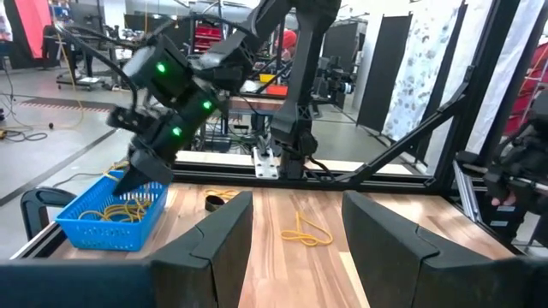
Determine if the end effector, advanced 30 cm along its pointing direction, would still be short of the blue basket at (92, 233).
no
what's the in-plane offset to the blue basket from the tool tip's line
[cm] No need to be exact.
left: 25 and down: 17
